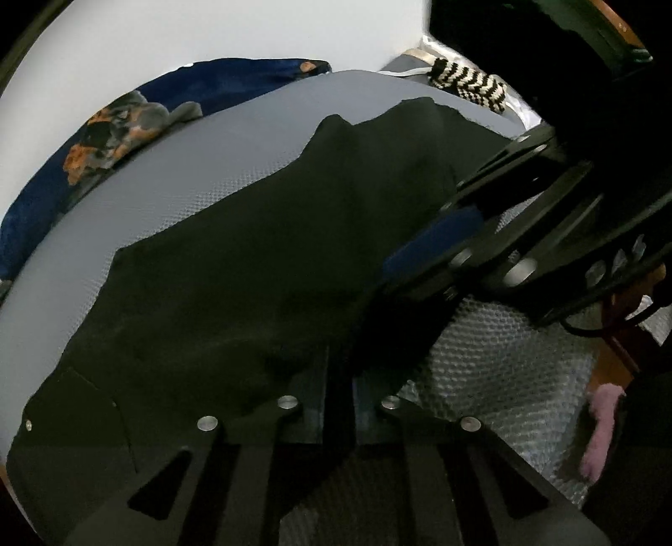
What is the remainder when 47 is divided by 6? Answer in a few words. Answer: The remainder is 5
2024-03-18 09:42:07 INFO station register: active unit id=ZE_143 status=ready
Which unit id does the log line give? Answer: The log line gives the unit id ZE_143.
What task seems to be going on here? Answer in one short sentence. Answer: A gripper seems to be handling a dark garment laid on a grey padded surface.
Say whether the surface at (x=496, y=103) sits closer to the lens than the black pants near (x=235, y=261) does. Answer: No
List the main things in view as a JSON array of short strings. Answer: ["dark garment", "grey textured padded surface", "blue floral fabric", "black gripper parts", "black and cream patterned item", "pink fuzzy item", "white wall"]
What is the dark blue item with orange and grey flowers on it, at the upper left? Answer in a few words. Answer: A piece of floral fabric
